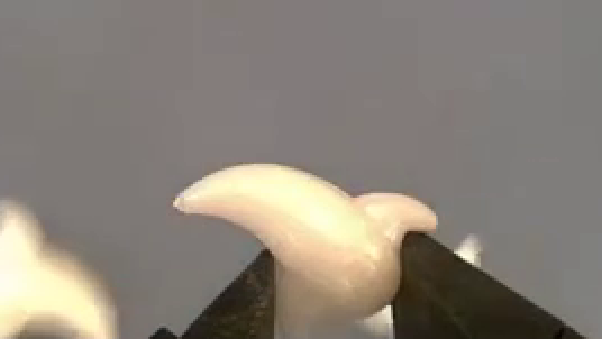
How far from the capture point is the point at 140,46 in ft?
0.547

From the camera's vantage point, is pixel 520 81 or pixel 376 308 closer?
pixel 376 308

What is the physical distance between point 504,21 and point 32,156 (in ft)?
0.409

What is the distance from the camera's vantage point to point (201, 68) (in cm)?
16.9

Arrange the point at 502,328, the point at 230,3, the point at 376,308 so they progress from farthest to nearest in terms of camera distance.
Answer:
the point at 230,3
the point at 376,308
the point at 502,328

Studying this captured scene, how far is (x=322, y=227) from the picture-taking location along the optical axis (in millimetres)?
100

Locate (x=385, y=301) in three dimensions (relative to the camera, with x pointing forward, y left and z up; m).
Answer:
(0.102, -0.011, -0.018)

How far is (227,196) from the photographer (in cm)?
10.1

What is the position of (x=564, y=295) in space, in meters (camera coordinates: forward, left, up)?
(0.172, -0.060, -0.029)

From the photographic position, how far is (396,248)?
104mm

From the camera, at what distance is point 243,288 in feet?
0.281

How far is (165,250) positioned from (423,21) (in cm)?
9.0

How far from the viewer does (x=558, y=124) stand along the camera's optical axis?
0.188 metres

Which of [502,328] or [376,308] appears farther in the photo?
[376,308]

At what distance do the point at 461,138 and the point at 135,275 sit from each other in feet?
0.277

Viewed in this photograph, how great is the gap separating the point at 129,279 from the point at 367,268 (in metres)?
0.067

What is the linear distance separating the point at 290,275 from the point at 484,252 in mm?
83

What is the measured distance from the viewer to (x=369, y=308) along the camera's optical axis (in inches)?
3.94

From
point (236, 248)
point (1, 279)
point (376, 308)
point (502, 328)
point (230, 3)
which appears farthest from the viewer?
point (230, 3)

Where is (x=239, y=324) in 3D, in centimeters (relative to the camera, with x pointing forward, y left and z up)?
(7.6, 0.7, -1.6)

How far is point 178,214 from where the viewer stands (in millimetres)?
156

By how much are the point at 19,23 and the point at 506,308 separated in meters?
0.127

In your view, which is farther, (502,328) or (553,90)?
(553,90)
